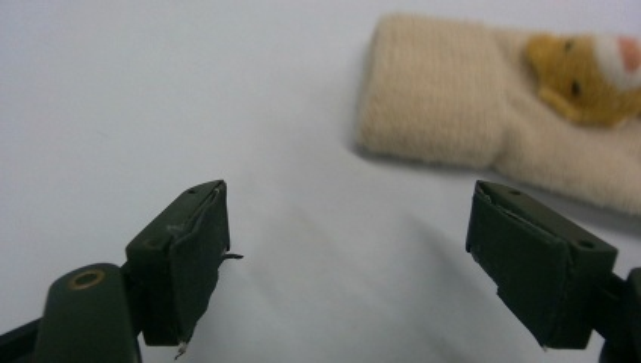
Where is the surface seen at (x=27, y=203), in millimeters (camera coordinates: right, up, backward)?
(-112, -9, -125)

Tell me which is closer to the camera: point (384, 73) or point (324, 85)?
point (384, 73)

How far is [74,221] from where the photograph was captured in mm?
121

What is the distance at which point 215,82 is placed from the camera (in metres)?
0.155

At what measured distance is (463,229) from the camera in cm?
12.1

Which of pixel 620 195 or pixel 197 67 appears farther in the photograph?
pixel 197 67

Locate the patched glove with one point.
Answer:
(484, 99)

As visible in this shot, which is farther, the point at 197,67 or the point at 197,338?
the point at 197,67

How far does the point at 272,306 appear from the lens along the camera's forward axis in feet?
0.354

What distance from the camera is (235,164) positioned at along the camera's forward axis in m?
0.134

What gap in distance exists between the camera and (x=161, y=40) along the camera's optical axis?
16.9 centimetres

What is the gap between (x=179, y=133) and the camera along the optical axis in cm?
14.1

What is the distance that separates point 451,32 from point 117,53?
0.521 feet

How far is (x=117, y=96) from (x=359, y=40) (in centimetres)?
12.0

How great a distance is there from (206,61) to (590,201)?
17.4cm

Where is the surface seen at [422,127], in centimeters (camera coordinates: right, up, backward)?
(3.8, 2.0, -12.1)

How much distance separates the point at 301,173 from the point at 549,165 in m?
0.092

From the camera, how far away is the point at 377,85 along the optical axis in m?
0.126
